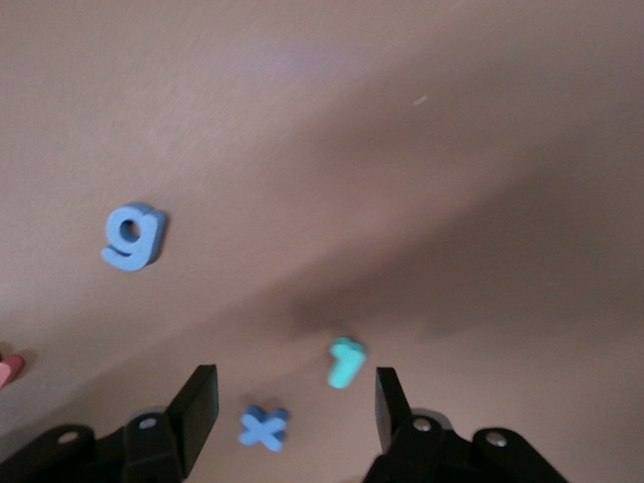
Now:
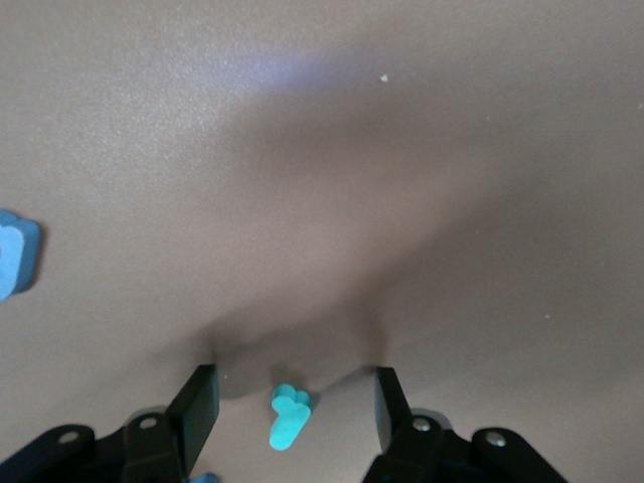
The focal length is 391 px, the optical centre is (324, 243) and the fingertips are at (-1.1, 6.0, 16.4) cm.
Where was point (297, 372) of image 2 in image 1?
[352, 327]
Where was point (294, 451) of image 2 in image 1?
[350, 389]
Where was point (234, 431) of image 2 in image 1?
[301, 372]
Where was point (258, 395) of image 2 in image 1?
[320, 344]
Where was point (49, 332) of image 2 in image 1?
[168, 293]
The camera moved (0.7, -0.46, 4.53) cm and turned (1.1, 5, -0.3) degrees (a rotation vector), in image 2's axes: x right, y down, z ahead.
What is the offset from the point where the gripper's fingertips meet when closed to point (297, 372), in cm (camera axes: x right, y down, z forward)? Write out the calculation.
In image 1: (352, 327)
Lens distortion: small
Without the rotation = (352, 327) rotated by (-1.1, -5, 0.3) degrees = (317, 335)
Disparity in y = 335 - 372 = -37 px
Pixels from centre = 335 - 243 = 92 px
Depth = (focal length * move down - pixels from centre * move ahead) / disparity = (391 * (-0.46) - 92 * 4.53) / (-37) = (-179.86 - 416.76) / (-37) = -596.62 / (-37) = 16.1 cm
Right of the camera = (x - centre x) * depth / focal length = (297 - 324) * 16.1 / 391 = -1.1 cm
Down from the camera = (y - centre y) * depth / focal length = (372 - 243) * 16.1 / 391 = 5.3 cm
Offset = (right, down, depth) - fingertips = (-1.1, 5.3, 16.1) - (-1.1, 6.0, 16.4) = (0.0, -0.7, -0.3) cm
Between the fingers? yes
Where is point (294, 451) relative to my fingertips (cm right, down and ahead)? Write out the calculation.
In image 1: (350, 389)
Lens distortion: small
Without the rotation = (350, 389) rotated by (-1.1, -5, 0.3) degrees = (315, 397)
Disparity in y = 397 - 451 = -54 px
Pixels from centre = 397 - 243 = 154 px
Depth = (focal length * move down - pixels from centre * move ahead) / disparity = (391 * (-0.46) - 154 * 4.53) / (-54) = (-179.86 - 697.62) / (-54) = -877.48 / (-54) = 16.2 cm
Right of the camera = (x - centre x) * depth / focal length = (294 - 324) * 16.2 / 391 = -1.2 cm
Down from the camera = (y - centre y) * depth / focal length = (451 - 243) * 16.2 / 391 = 8.6 cm
Offset = (right, down, depth) - fingertips = (-1.2, 8.6, 16.2) - (-1.1, 6.0, 16.4) = (-0.1, 2.6, -0.2) cm
Between the fingers? no
